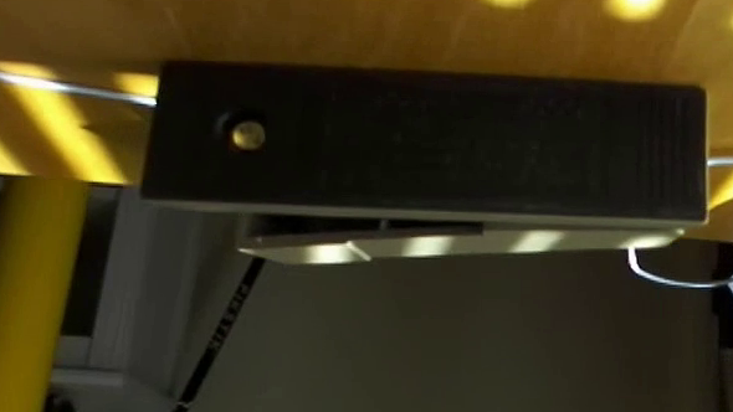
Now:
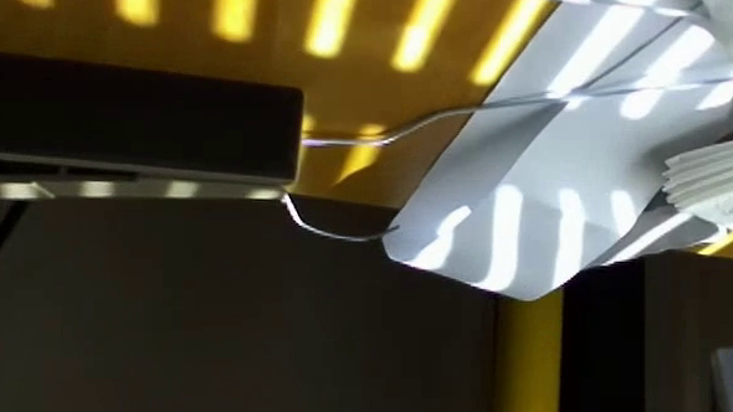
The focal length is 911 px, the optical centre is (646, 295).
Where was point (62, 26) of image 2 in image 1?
[398, 17]
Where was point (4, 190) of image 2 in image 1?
[312, 254]
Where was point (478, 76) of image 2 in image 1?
out of view
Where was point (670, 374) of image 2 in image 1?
out of view
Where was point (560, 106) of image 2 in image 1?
out of view
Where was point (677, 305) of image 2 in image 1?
out of view
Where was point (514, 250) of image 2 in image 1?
out of view
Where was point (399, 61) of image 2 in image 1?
out of view
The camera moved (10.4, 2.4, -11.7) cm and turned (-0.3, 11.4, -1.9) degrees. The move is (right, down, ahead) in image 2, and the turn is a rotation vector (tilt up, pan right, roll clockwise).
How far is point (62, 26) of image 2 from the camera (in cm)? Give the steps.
In image 1: (398, 17)
Lens distortion: small
With the camera's turn undone = (398, 17) rotated by (0.3, -11.4, 1.9) degrees = (199, -22)
Shift in x = 199 − 62 = 137 px
Pixels from centre = 199 − 646 = -447 px
Depth = (focal length × move right − pixels from centre × move ahead) ÷ shift = (911 × 10.4 − (-447) × (-11.7)) ÷ 137 = (9474.4 − 5229.9) ÷ 137 = 4244.5 ÷ 137 = 31.0 cm
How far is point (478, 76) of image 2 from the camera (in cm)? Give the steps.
In image 1: out of view, so can't triangulate
Depth by eye ≈ 35.3 cm
